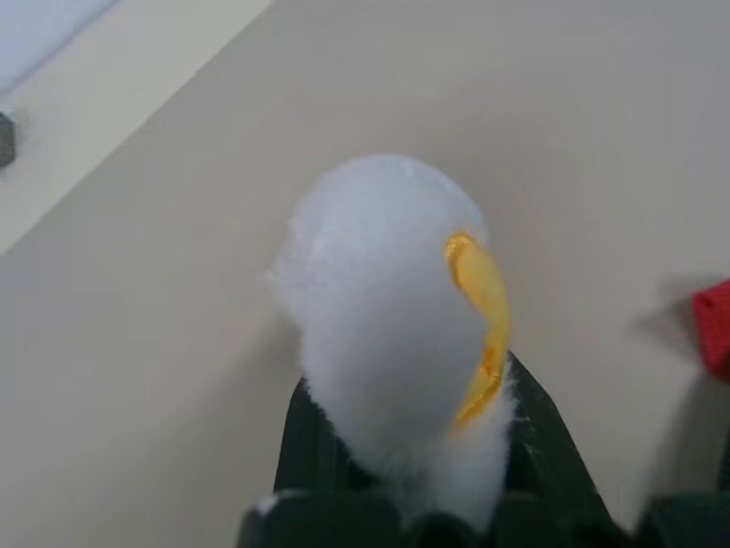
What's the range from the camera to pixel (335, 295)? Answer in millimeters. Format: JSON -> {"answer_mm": 64}
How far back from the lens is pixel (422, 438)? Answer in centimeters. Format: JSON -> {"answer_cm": 6.2}
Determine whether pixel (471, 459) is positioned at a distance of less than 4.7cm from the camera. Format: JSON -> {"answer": false}
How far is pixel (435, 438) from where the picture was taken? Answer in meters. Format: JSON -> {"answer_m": 0.062}
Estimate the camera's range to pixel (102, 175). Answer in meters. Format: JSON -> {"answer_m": 0.268}
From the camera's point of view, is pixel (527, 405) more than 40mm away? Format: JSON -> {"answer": true}
